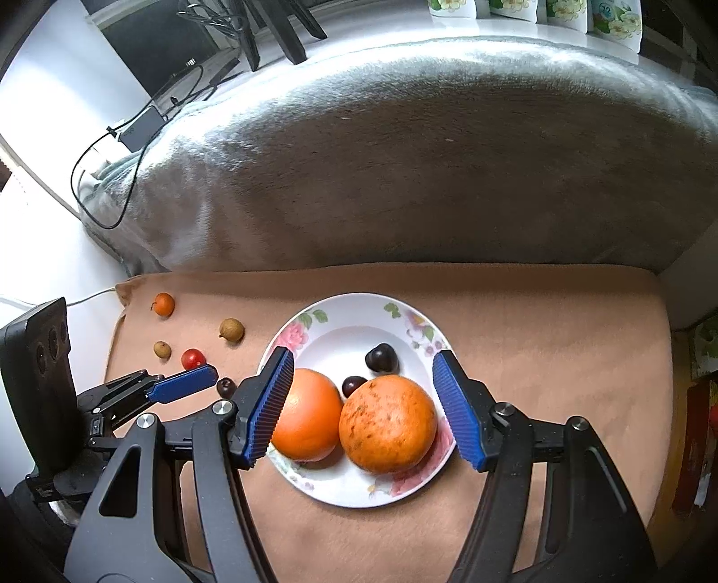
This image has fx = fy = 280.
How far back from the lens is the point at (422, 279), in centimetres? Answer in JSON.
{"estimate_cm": 24.0}
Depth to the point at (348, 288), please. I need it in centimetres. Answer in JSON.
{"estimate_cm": 26.4}
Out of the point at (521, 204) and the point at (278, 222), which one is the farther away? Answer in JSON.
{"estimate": "point at (278, 222)"}
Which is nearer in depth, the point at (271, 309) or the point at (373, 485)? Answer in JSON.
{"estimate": "point at (373, 485)"}
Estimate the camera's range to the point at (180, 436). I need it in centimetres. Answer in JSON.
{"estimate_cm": 6.1}
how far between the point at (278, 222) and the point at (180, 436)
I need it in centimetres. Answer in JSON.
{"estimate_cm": 17.1}
